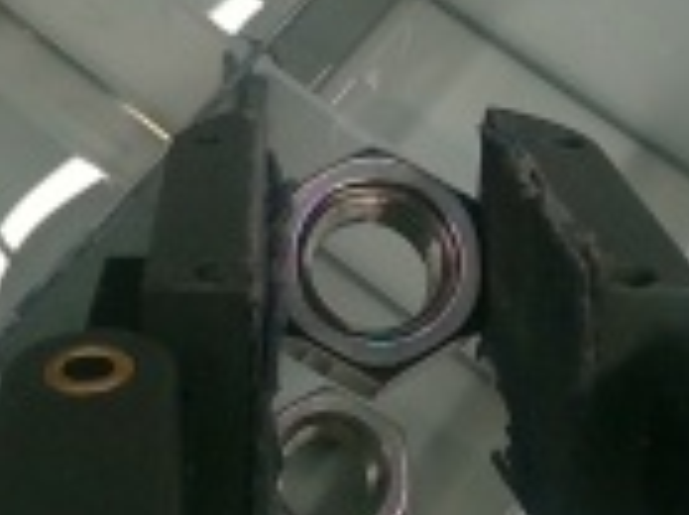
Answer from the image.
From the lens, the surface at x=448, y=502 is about 16cm away.
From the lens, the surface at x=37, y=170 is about 17cm away.
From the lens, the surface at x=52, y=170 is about 17cm away.
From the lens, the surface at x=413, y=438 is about 16cm away.
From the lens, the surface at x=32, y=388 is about 7cm away.
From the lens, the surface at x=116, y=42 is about 15cm away.
